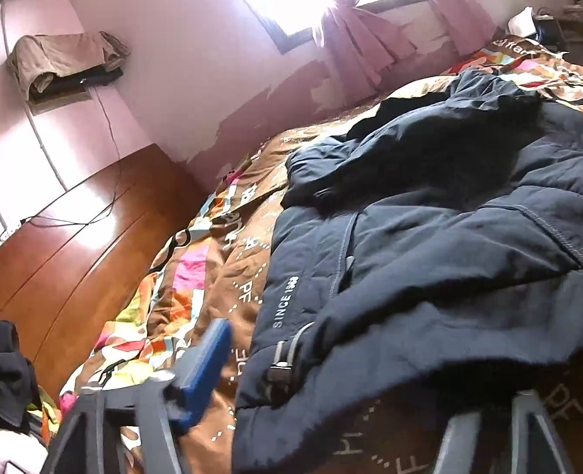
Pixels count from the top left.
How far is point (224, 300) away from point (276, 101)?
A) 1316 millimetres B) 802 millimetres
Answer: A)
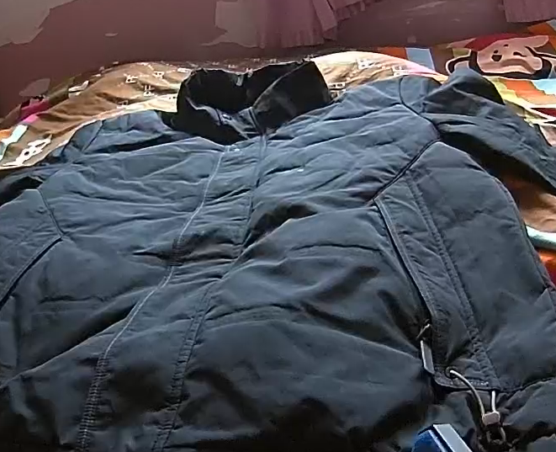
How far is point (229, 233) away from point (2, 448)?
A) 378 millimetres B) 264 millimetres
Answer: B)
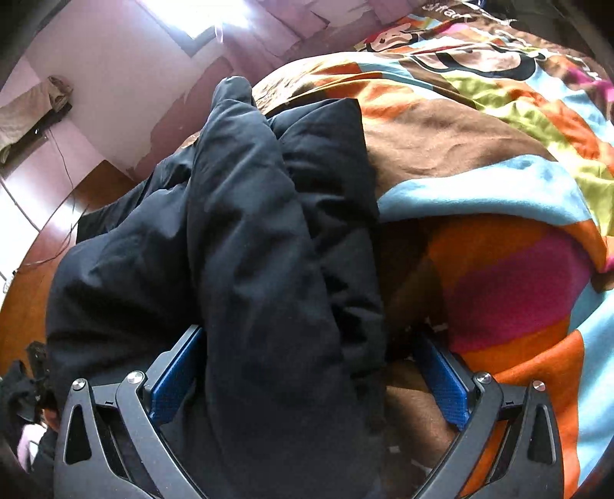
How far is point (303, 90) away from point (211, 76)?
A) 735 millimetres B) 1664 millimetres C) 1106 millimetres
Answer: C)
